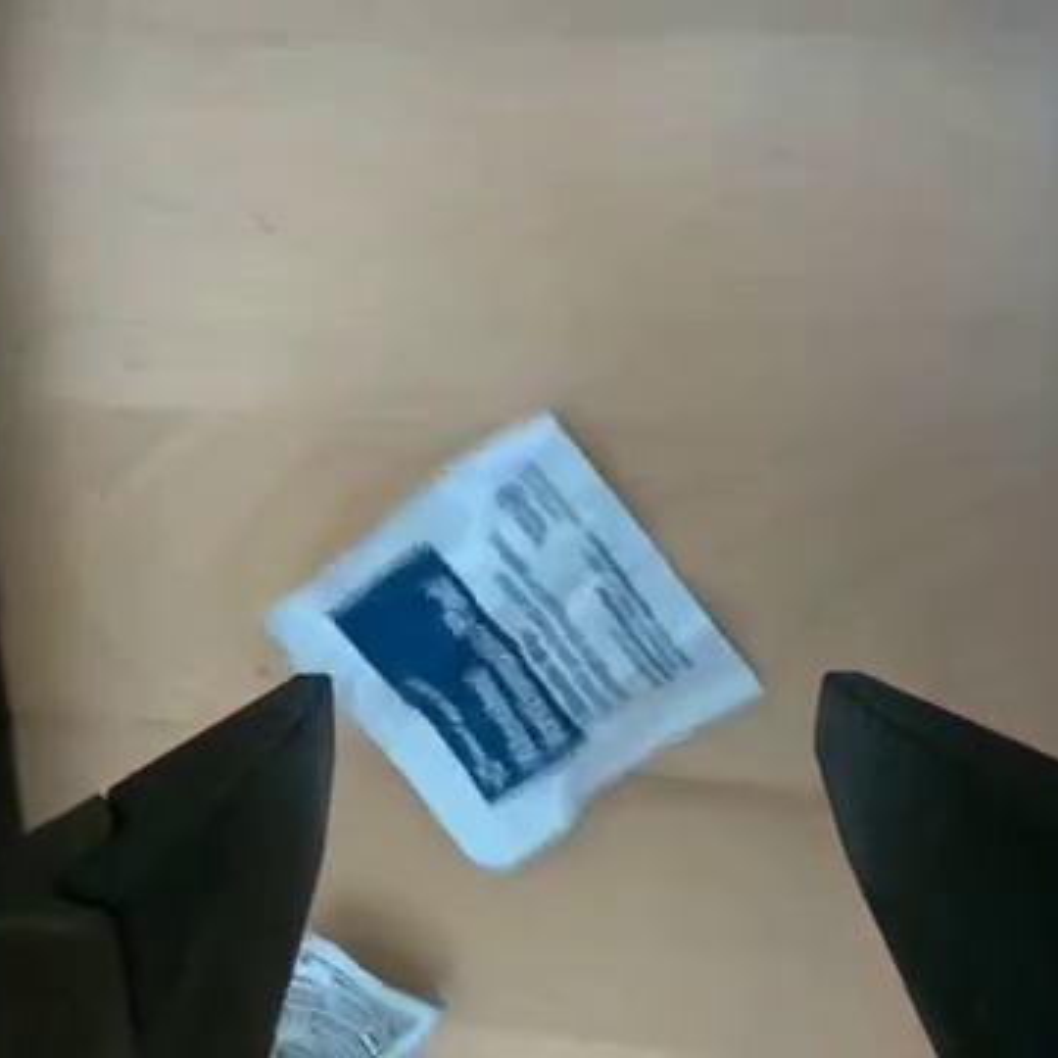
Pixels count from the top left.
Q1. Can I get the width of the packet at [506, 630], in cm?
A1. Around 4.6 cm

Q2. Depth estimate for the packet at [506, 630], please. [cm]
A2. Around 12.4 cm

